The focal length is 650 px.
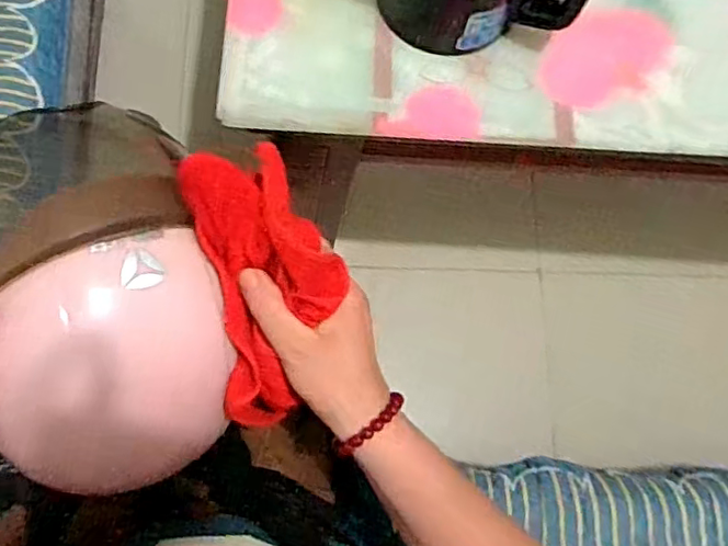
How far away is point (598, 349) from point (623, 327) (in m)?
0.065

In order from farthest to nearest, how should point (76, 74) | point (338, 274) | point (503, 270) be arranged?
point (503, 270), point (76, 74), point (338, 274)

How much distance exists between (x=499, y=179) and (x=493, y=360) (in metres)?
0.303

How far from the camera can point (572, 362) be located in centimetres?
144.0

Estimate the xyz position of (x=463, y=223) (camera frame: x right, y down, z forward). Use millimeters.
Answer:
(163, -86, 1162)

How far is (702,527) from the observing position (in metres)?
0.615

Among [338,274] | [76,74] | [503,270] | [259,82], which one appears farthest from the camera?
[503,270]

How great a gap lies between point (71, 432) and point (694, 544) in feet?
1.749

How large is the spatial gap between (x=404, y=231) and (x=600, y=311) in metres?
0.483

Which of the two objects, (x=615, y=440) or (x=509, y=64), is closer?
(x=509, y=64)

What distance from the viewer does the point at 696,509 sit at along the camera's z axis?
622 mm

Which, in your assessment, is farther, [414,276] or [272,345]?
[414,276]

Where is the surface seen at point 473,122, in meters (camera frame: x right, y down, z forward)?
(0.095, -0.138, 0.615)

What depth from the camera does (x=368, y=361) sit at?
40.9 centimetres

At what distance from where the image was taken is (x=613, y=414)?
142.2 centimetres

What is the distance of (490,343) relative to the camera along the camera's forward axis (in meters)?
1.137

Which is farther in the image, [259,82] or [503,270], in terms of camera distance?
[503,270]

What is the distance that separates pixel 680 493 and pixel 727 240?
81.2cm

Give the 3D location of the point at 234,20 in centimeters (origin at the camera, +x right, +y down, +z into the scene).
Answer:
(-12.5, -24.0, 60.4)

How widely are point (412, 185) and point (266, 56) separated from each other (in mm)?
582

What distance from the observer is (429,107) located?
621 mm

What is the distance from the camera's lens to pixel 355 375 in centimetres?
40.3

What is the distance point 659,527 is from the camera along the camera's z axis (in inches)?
24.03
